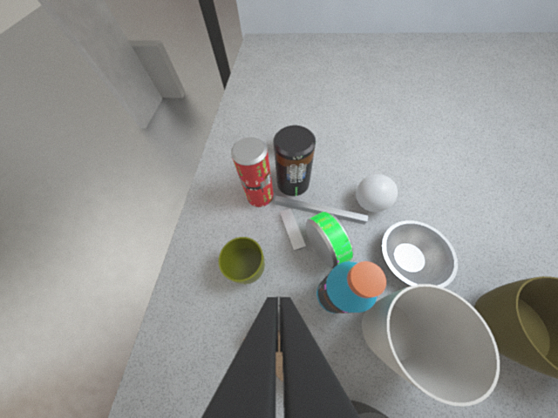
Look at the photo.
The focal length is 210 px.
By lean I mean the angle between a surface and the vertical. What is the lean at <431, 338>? 7 degrees
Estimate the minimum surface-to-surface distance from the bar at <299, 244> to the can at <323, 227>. 0.009 metres
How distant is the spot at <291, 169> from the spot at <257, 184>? 0.059 metres
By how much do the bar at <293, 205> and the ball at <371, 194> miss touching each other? 0.009 metres
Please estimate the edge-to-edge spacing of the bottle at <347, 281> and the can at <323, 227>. 0.006 metres
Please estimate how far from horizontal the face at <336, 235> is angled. 13 degrees
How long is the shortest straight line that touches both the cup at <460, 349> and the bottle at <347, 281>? 0.013 metres
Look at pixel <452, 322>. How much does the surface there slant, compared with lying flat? 85 degrees
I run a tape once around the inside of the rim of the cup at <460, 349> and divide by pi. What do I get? 0.093 metres
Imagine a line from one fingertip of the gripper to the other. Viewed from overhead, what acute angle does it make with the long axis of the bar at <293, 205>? 16 degrees
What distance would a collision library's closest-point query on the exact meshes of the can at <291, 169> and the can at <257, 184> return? 0.013 metres
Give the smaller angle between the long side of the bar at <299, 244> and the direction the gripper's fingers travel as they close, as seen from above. 72 degrees
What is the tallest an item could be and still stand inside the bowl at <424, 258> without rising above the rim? 0.029 metres
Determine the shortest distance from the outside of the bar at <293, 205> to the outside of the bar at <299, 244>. 0.005 metres
